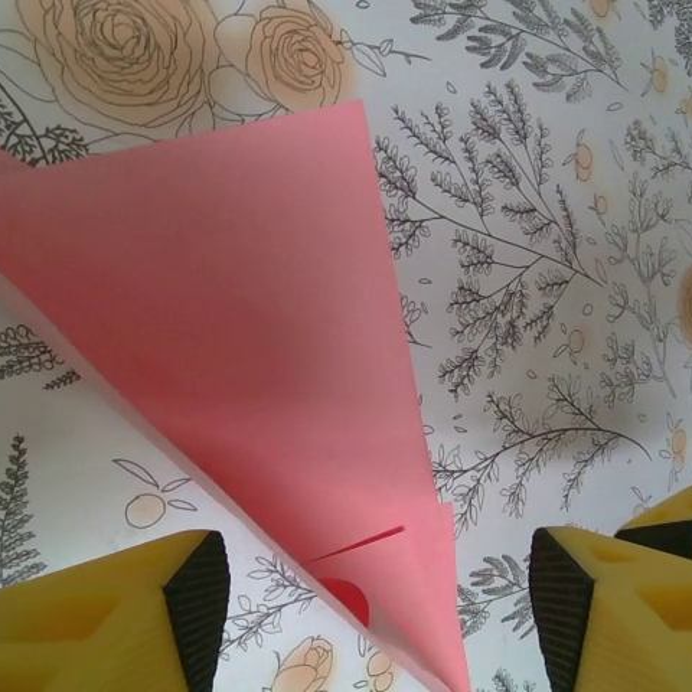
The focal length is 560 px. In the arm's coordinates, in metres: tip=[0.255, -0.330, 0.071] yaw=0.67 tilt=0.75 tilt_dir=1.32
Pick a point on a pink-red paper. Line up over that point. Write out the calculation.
Pink-red paper: at (211, 274)
Where the gripper would land: (247, 485)
Offset right in the picture ≈ -0.008 m
Offset up in the picture ≈ 0.051 m
Picture right, in the arm's axes = (cos(yaw), sin(yaw)) = (cos(0.67), sin(0.67)) = (0.784, 0.621)
Picture up, in the arm's axes = (-sin(yaw), cos(yaw)) = (-0.621, 0.784)
Move = offset right × picture right + offset up × picture up = -0.008 × (0.784, 0.621) + 0.051 × (-0.621, 0.784) = (-0.038, 0.035) m
Goal = tip + move = (0.255, -0.330) + (-0.038, 0.035) = (0.217, -0.295) m
Distance to move = √((-0.038)² + 0.035²) = 0.052 m
Already lined up (within 0.02 m)? 0.052 ≥ 0.02, so no
